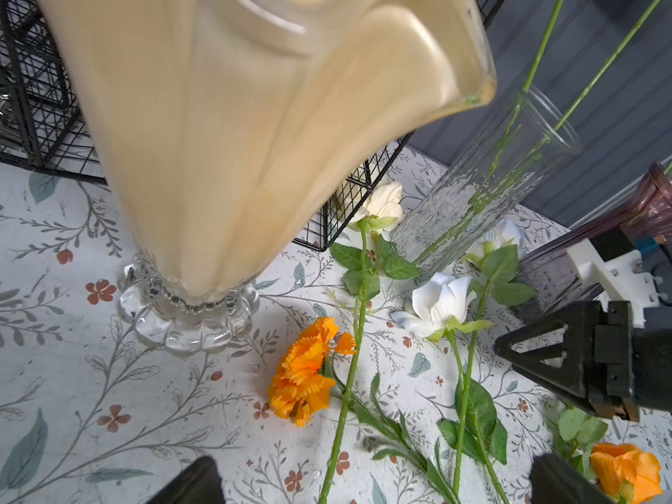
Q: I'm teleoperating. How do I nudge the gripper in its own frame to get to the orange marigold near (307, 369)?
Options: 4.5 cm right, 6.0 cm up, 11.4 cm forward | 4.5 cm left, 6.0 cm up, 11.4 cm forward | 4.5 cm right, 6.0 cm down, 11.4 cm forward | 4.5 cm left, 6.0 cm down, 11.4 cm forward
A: 4.5 cm left, 6.0 cm down, 11.4 cm forward
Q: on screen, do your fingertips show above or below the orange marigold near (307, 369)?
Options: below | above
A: below
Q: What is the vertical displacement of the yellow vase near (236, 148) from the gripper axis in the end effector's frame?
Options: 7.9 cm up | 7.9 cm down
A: 7.9 cm up
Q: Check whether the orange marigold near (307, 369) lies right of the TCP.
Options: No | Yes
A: No
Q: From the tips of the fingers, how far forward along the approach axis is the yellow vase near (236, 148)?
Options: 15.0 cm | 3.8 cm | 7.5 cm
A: 3.8 cm
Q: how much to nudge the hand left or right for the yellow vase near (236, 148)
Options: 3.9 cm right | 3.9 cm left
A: 3.9 cm left
